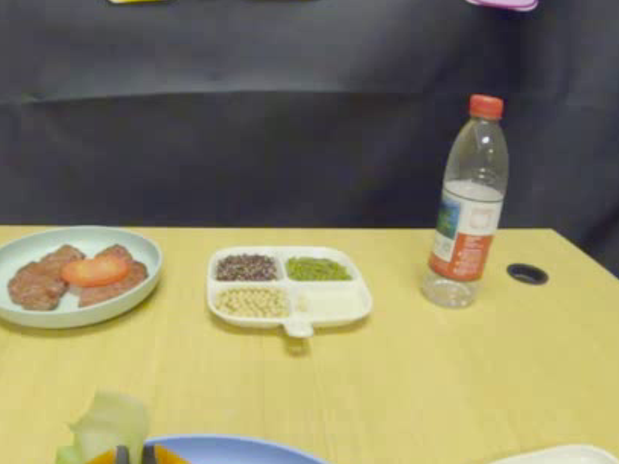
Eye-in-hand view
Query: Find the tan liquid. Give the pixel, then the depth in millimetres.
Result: I don't see any tan liquid in this image.
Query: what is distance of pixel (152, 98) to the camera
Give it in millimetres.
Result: 693 millimeters
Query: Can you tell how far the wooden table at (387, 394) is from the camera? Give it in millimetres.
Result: 369 millimeters
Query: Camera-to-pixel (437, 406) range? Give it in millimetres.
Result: 355 millimeters
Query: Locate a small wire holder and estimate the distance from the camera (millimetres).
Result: No small wire holder in view, so I can't say.
